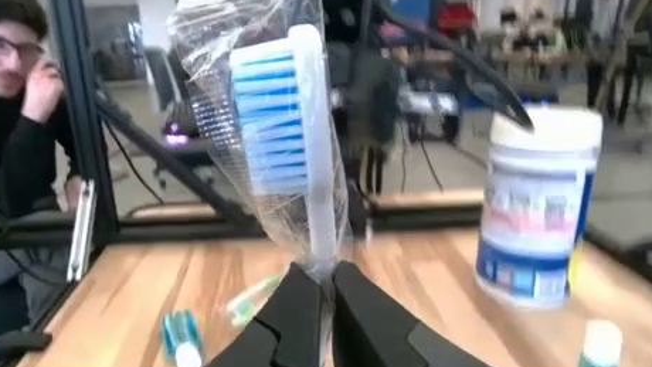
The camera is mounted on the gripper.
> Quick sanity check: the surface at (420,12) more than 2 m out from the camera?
no
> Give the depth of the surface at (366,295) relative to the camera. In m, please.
roughly 0.086 m
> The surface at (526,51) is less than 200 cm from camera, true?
no
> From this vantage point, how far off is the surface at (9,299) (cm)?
roughly 111.2 cm
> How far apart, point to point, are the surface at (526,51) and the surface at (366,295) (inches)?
roughly 222.4 in
